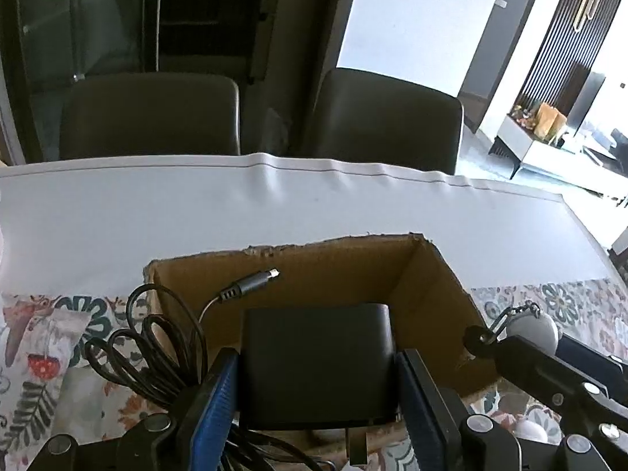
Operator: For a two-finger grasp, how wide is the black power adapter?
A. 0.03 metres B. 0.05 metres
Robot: B. 0.05 metres
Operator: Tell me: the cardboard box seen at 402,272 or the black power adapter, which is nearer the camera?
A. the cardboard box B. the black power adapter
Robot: B. the black power adapter
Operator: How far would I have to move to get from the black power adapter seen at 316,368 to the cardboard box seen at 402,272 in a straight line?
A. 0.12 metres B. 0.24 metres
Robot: B. 0.24 metres
